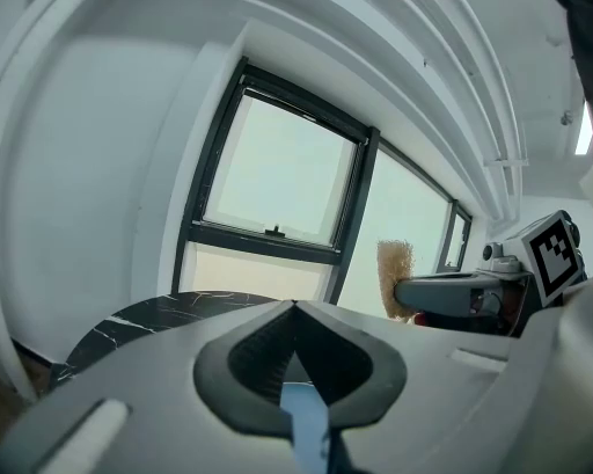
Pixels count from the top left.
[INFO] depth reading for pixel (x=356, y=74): 59.4 cm
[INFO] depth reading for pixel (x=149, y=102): 35.0 cm
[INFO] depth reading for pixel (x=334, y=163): 104.1 cm
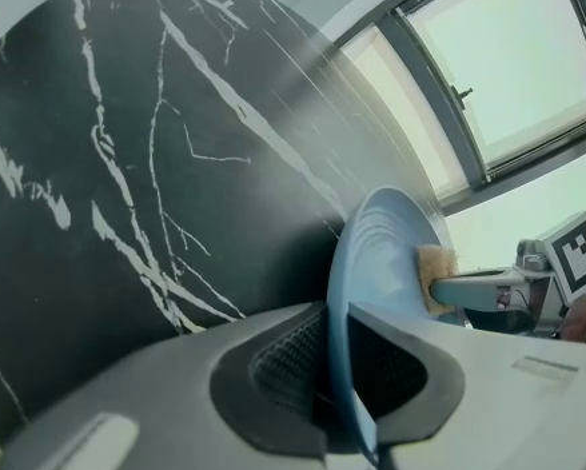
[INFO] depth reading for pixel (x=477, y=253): 105.9 cm
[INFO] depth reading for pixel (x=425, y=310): 19.7 cm
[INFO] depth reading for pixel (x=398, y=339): 7.0 cm
